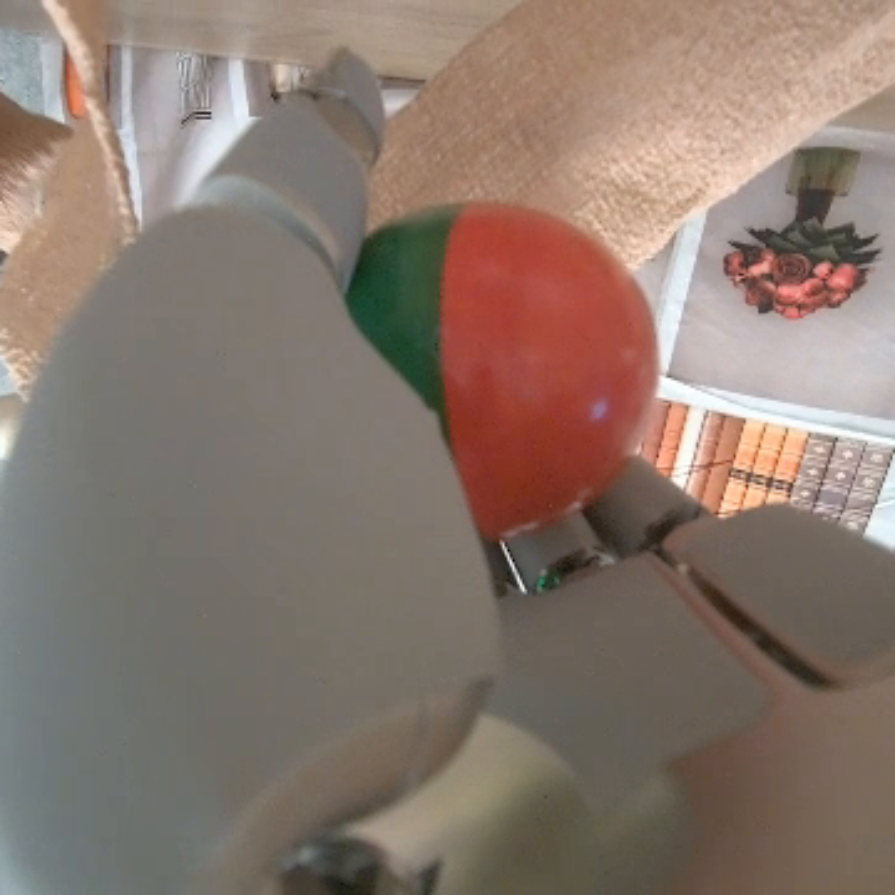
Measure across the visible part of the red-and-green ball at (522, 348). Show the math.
Physical size ≈ 5.3 cm
Edge pixels: (440, 210), (604, 486)
Size in pixels = √((604 - 440)² + (486 - 210)²) = 321 px
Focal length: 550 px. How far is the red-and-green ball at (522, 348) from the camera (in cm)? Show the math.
Distance from the camera = focal length · physical size / size in pixels = 550 · 5.3 / 321 = 9.1 cm
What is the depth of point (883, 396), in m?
0.414
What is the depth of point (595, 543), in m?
0.104
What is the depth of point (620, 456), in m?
0.100
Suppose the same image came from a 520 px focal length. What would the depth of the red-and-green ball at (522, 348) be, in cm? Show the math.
Distance from the camera = focal length · physical size / size in pixels = 520 · 5.3 / 321 = 8.6 cm
